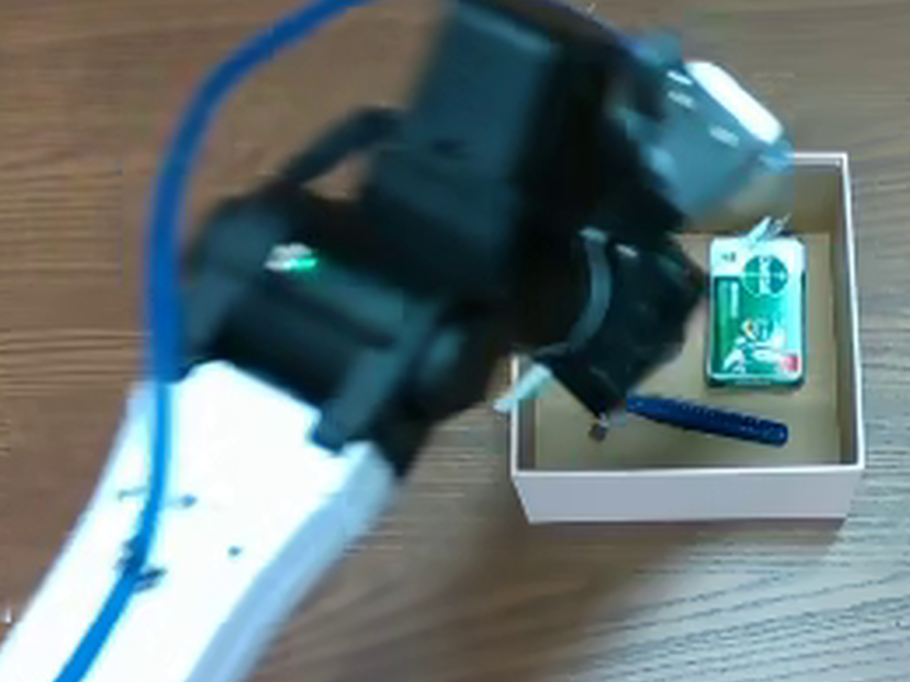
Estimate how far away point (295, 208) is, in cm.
45.0
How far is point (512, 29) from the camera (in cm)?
47.5
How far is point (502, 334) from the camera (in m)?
0.481
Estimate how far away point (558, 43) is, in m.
0.479
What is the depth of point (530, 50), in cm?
47.4
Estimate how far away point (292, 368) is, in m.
0.431
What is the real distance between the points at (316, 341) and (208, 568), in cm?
6.6
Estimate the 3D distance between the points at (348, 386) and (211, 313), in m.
0.044
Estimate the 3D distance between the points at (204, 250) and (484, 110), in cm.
9.2
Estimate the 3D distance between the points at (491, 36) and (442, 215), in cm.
5.6
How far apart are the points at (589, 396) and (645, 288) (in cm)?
4.8
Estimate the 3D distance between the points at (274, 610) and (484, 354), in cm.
9.4
